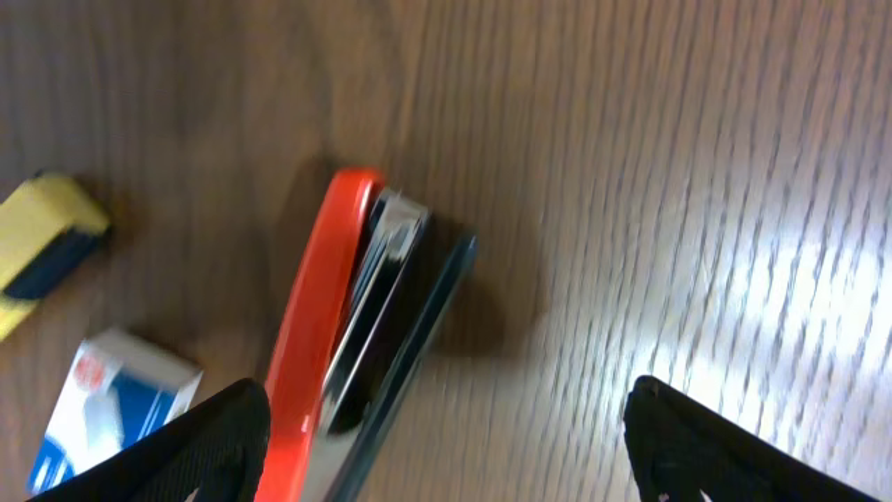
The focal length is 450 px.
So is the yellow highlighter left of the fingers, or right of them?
Left
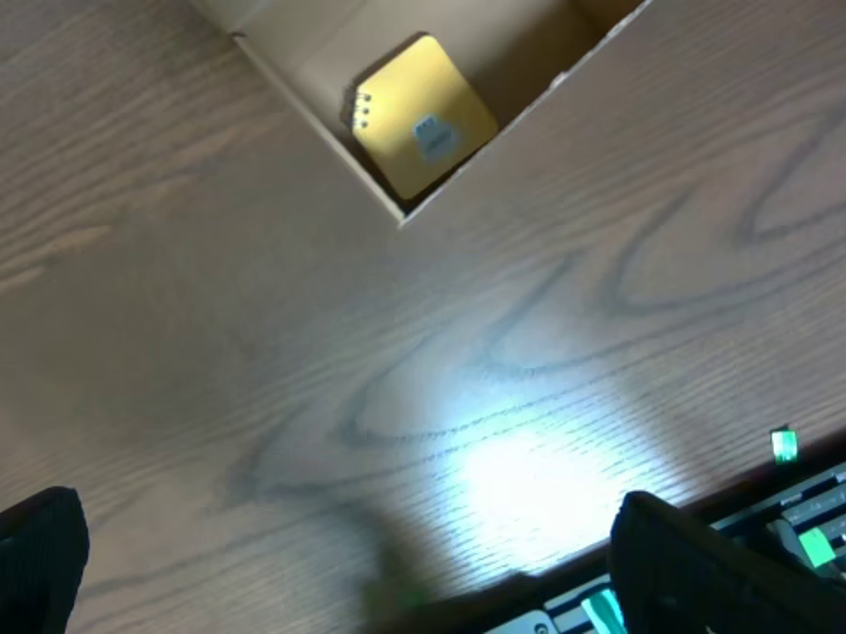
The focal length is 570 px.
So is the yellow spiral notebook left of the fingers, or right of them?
Right
